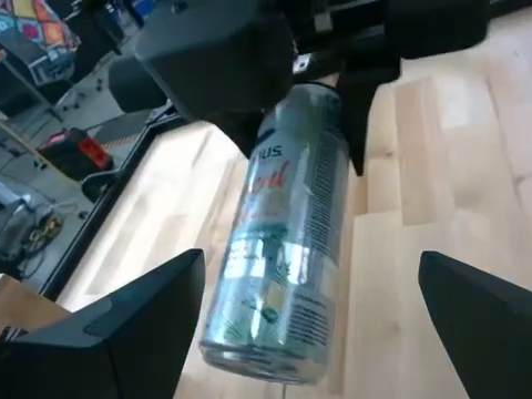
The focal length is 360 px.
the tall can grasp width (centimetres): 5.1
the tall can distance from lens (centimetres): 13.5
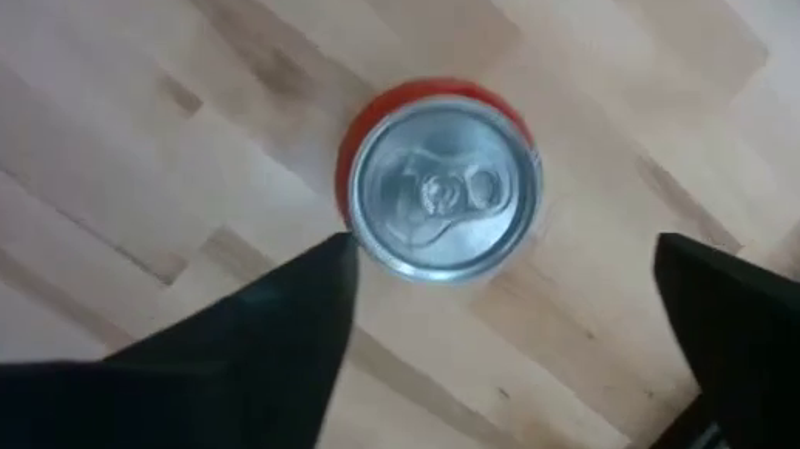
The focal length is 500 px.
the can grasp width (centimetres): 5.9
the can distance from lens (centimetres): 14.0
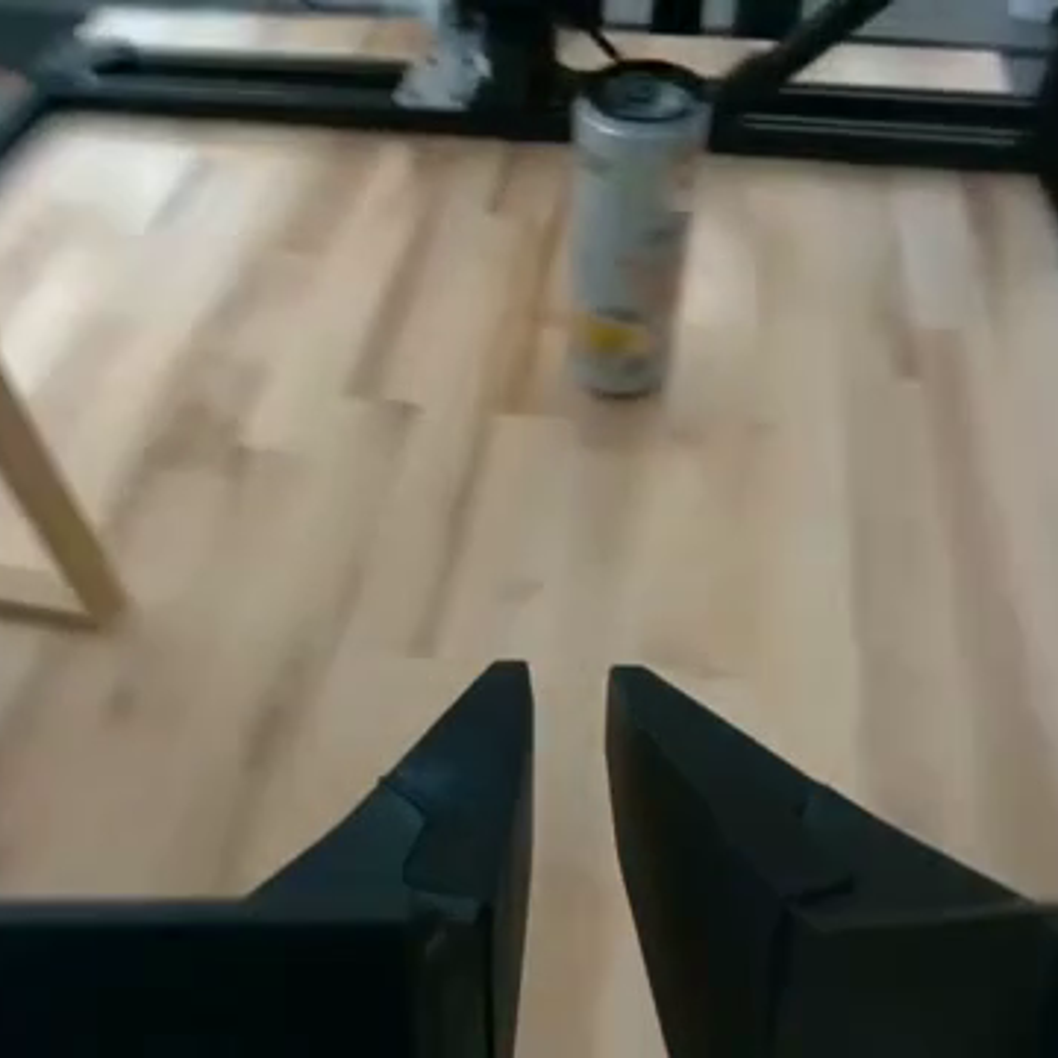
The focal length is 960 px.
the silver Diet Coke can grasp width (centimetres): 5.1
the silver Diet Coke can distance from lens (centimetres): 39.8
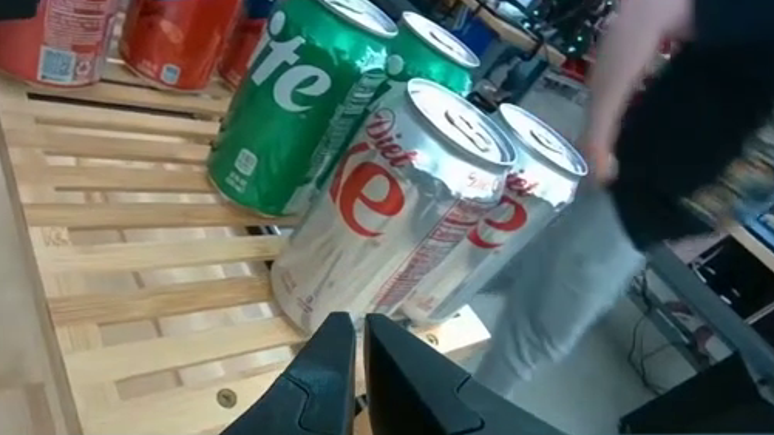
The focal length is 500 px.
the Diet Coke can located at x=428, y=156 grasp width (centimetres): 6.1
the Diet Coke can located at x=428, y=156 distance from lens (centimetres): 18.5
